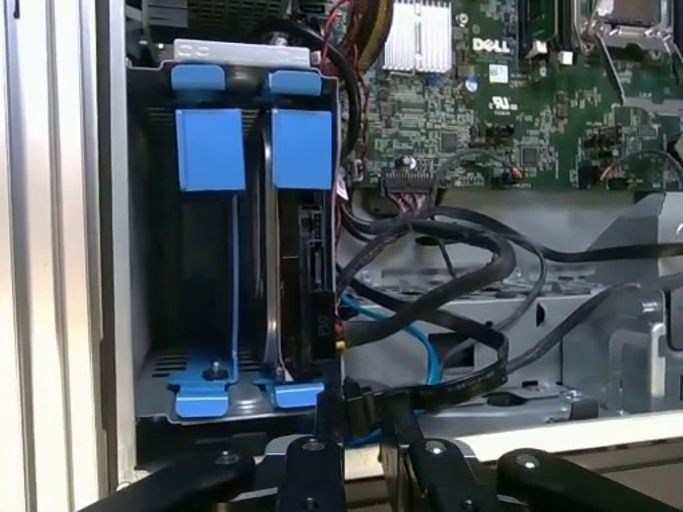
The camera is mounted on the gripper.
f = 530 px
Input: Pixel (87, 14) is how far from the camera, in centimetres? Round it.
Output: ~30 centimetres
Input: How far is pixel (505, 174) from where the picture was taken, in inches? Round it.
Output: ~13 inches
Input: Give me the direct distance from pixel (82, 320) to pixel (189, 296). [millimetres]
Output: ~65 millimetres
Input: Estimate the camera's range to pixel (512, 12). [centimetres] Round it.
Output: ~35 centimetres
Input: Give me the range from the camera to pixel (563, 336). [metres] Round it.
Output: ~0.25 metres
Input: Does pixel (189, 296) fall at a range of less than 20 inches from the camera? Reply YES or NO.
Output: YES
